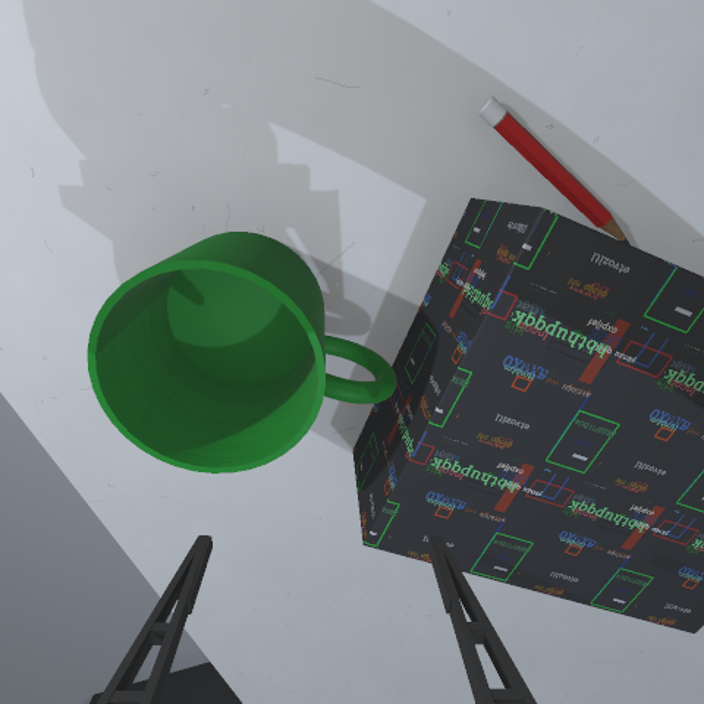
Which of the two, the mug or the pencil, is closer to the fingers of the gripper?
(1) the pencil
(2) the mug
(2) the mug
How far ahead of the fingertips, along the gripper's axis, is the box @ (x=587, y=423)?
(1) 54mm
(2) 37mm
(1) 54mm
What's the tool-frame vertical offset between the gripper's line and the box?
up 9mm
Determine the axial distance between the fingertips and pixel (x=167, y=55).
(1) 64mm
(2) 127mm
(2) 127mm
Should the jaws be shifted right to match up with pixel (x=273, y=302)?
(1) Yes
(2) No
(2) No
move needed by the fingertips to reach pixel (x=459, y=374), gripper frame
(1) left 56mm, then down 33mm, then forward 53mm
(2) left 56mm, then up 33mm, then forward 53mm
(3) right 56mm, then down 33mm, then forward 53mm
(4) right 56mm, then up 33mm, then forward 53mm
(4) right 56mm, then up 33mm, then forward 53mm
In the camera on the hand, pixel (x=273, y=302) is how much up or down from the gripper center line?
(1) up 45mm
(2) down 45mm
(1) up 45mm
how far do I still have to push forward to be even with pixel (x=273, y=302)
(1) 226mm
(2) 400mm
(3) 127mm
(3) 127mm
